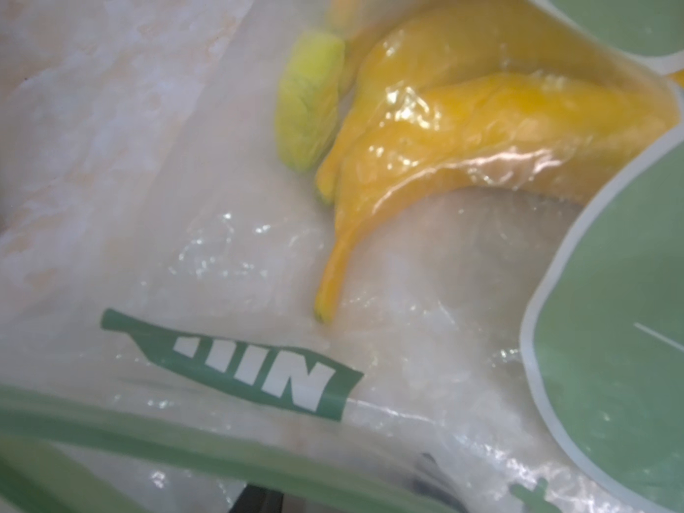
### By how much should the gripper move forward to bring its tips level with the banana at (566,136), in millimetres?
33 mm

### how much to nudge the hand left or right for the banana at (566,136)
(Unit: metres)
Right by 0.058 m

